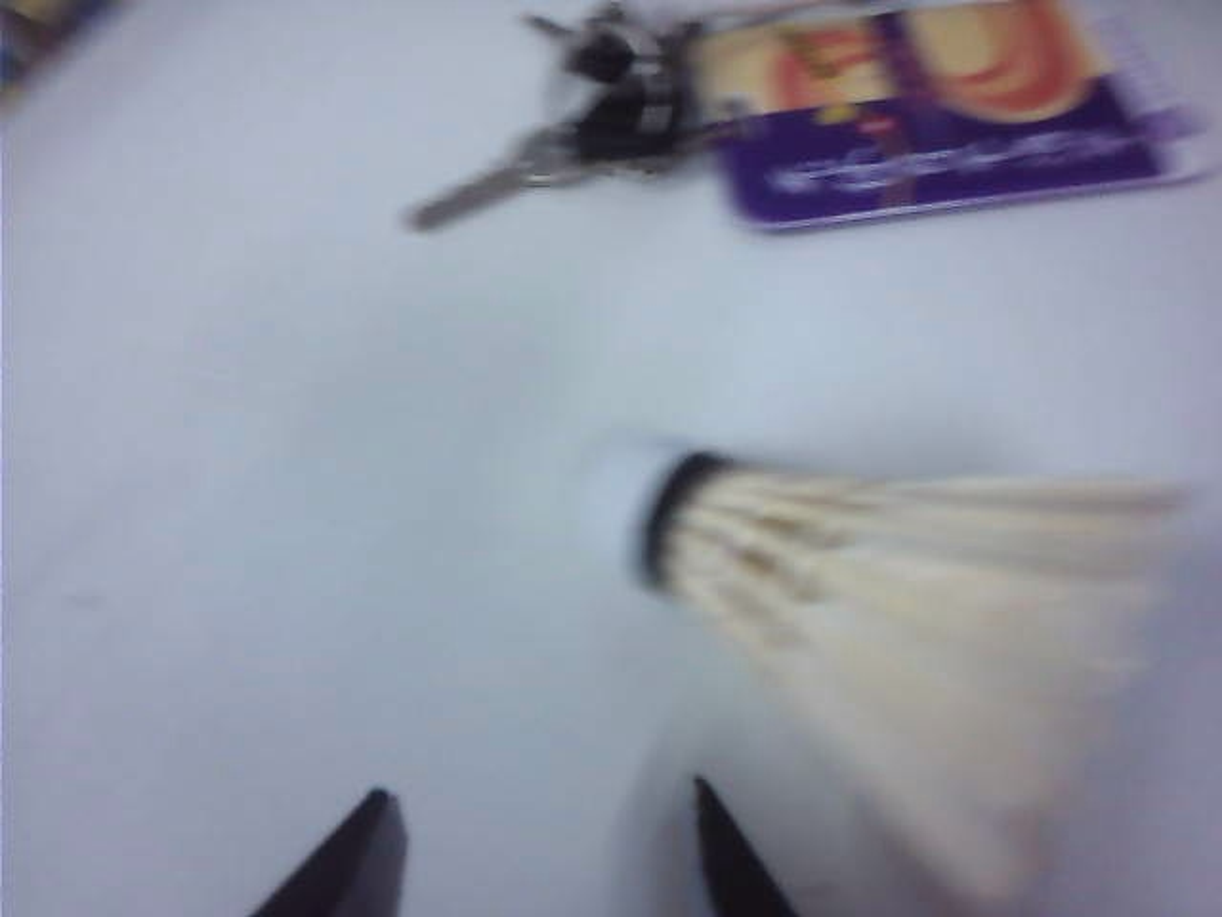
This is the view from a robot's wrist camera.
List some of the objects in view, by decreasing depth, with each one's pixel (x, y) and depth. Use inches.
1. purple card: [959, 106], 8.1 in
2. bunch of keys: [640, 119], 7.8 in

